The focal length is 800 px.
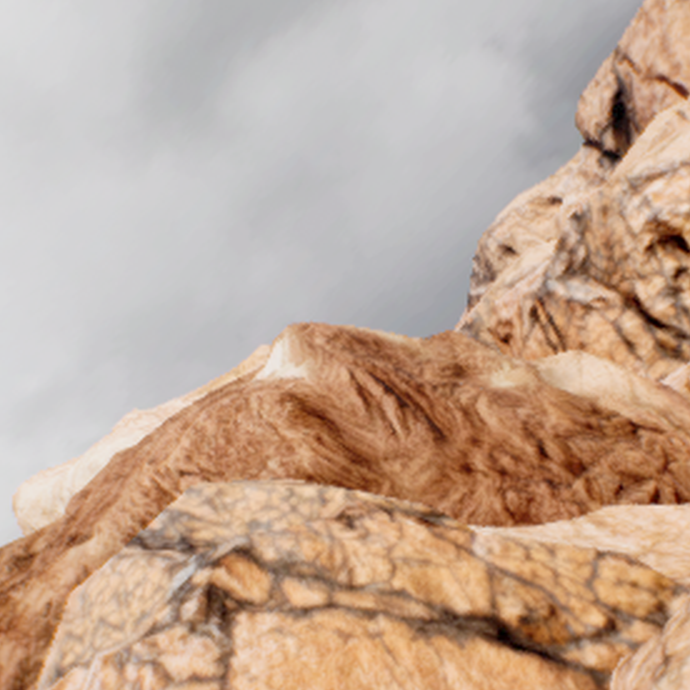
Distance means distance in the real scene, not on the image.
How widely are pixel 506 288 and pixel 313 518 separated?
4912 cm

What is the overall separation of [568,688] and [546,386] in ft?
41.5

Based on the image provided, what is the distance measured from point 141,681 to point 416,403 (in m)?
10.0

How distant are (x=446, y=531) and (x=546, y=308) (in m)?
36.6

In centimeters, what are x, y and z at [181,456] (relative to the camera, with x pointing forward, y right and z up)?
(1594, -320, -229)

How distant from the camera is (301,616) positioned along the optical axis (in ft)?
30.6

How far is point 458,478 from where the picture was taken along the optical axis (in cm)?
1618

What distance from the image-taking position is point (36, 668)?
14.0 metres

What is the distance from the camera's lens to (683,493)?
19.6m

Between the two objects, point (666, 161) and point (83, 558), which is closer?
point (83, 558)

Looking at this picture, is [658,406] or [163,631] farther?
[658,406]

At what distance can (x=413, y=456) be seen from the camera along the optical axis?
53.7 feet

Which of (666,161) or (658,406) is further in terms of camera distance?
(666,161)

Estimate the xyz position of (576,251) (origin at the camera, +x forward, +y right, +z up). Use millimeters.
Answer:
(46428, 13527, 5194)

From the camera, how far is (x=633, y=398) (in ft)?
74.2

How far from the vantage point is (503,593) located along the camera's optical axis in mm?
10371

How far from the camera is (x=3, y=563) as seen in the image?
19.4 meters

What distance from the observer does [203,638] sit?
8.86 m

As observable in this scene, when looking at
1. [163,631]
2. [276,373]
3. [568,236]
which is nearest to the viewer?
[163,631]

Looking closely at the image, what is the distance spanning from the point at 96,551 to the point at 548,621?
8.83 m

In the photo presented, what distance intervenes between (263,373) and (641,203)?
30.4m

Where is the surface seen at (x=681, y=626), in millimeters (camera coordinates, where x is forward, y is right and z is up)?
(8805, 3929, -3300)

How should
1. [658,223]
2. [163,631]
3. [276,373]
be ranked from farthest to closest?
[658,223] > [276,373] > [163,631]
